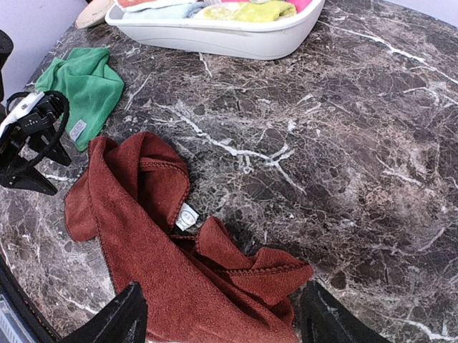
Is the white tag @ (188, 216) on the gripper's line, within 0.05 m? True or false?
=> False
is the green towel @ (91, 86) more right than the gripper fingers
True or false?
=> False
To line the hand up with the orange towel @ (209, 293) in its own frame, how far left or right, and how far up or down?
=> Left 0.011 m and down 0.071 m
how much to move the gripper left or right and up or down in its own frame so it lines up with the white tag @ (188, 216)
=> Left 0.036 m and down 0.063 m
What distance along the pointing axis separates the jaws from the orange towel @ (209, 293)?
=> 0.053 m
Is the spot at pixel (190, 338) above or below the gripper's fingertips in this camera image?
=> Below
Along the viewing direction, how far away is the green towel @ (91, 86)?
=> 0.353 m
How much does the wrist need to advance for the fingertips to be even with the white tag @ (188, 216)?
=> 0.146 m
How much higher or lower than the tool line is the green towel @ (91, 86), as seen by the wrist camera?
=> Up 0.065 m
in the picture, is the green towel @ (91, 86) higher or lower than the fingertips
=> Higher
